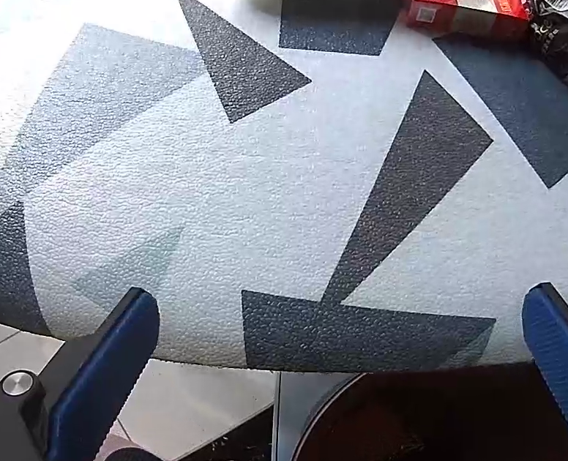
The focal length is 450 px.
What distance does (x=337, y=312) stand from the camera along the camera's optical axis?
201 mm

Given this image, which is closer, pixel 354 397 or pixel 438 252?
pixel 438 252

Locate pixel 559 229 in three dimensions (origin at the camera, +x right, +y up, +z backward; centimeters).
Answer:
(15.1, -0.4, -21.6)

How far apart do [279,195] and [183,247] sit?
54mm

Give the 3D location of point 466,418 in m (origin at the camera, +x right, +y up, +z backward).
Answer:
(0.197, -0.221, -0.451)

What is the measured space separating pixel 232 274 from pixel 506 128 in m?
0.180

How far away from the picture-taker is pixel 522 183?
228 millimetres

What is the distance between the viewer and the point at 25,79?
0.811 feet

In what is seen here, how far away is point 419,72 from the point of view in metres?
0.258

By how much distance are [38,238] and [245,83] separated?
0.474 ft

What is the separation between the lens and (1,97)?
0.241m

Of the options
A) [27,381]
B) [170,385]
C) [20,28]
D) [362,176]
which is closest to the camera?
[27,381]

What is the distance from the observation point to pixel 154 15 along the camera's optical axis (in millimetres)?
271

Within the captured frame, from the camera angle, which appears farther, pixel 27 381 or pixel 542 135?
pixel 542 135

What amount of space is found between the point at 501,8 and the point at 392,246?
19.0 centimetres

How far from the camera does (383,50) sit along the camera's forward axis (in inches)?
10.42

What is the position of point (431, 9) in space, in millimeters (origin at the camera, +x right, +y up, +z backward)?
(96, 145, -259)

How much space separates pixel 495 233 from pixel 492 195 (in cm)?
2.3

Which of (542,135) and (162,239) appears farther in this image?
(542,135)

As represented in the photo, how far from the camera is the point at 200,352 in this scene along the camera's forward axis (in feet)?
0.655

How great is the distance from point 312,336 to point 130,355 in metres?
0.108

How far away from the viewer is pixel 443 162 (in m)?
0.232

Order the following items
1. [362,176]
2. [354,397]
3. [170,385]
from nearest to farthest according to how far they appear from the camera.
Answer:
[362,176]
[354,397]
[170,385]
